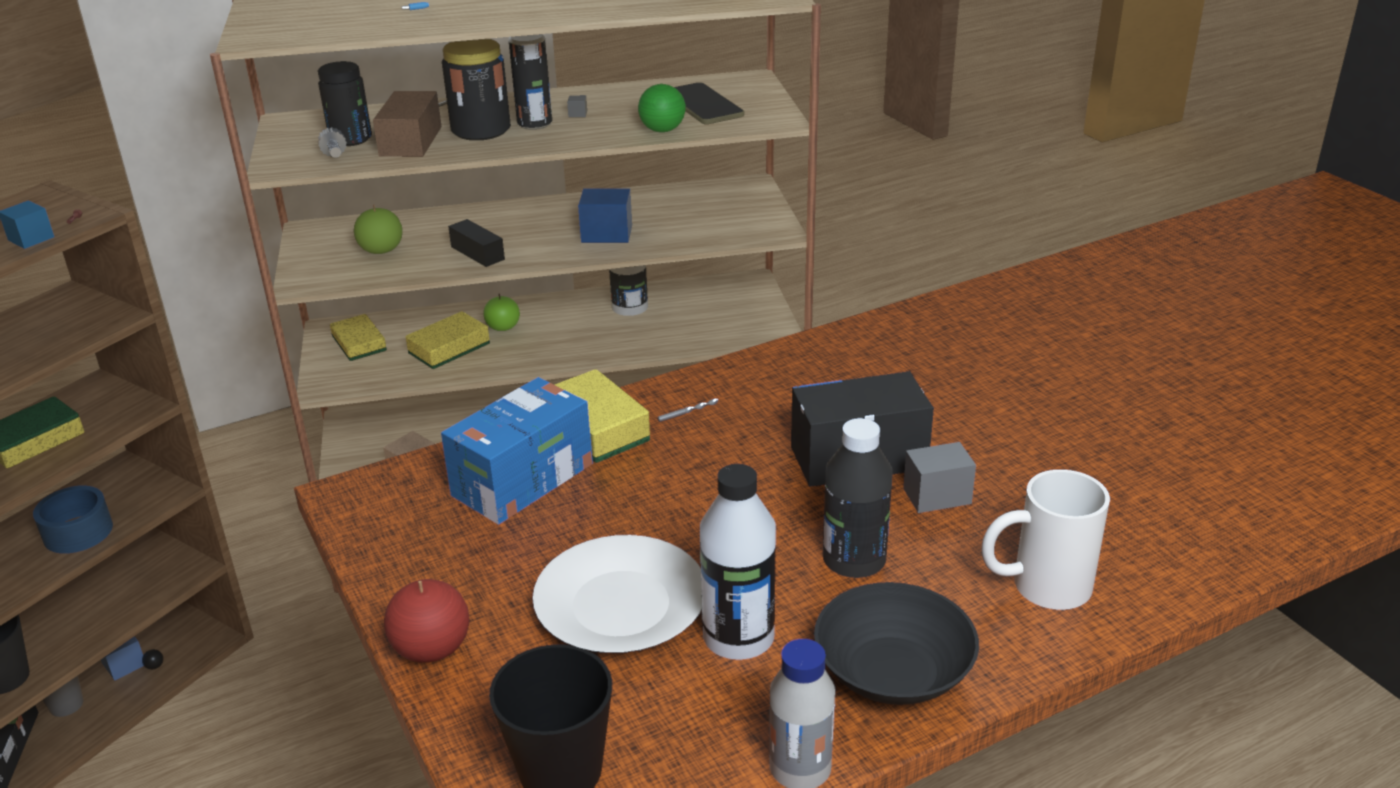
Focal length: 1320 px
farther from viewpoint the surface at (1310, 153) vs the mug at (1054, 539): the surface at (1310, 153)
estimated depth of the box at (858, 400): 4.1 ft
deeper of the surface at (759, 401) and the surface at (349, 90): the surface at (349, 90)
the surface at (1345, 641) depth (from camera): 6.6 ft
depth at the block at (939, 477): 3.9 ft
